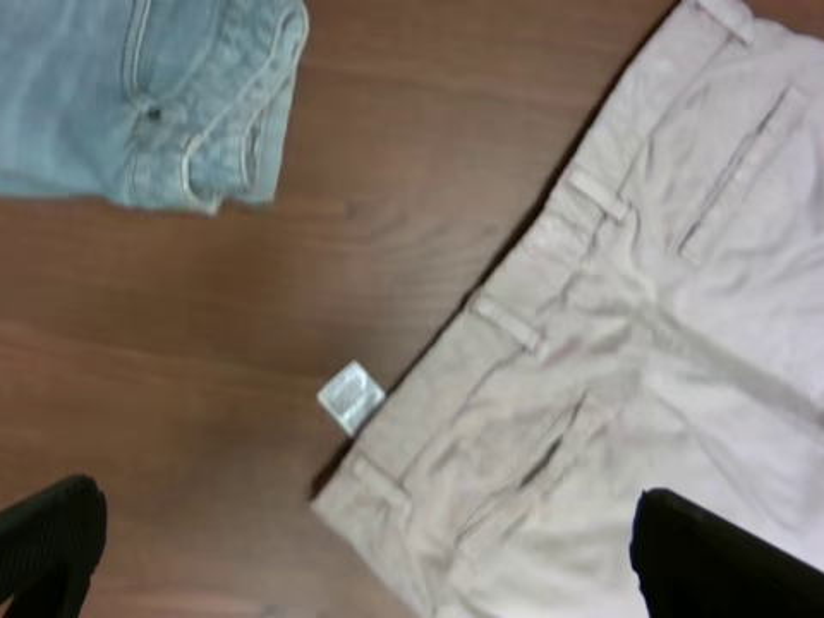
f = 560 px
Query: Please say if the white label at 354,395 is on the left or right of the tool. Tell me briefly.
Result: Left, judging by the image.
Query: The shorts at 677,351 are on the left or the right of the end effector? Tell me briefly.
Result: Looks like right.
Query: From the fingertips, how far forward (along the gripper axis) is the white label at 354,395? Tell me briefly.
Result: About 9.8 in.
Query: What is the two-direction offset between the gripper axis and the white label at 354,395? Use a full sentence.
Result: The gripper should go 0.5 in to the left and 5.9 in down.
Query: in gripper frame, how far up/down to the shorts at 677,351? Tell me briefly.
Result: Go 4.8 in down.
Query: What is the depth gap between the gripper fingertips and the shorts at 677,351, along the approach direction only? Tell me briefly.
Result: 10.4 in ahead.
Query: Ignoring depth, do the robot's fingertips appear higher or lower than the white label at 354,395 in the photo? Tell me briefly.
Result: The robot's fingertips are lower in the photo.
